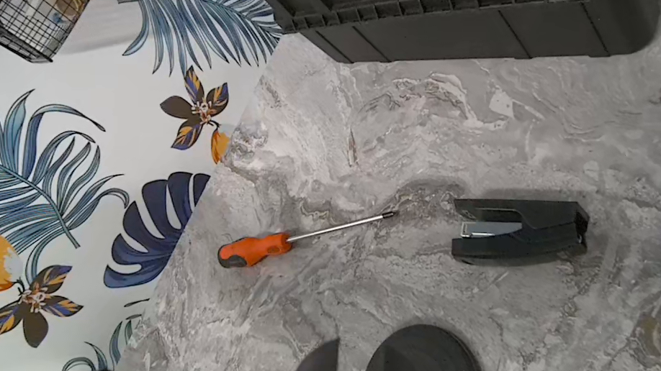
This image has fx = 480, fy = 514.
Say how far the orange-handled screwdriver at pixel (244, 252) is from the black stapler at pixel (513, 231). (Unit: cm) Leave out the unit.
33.8
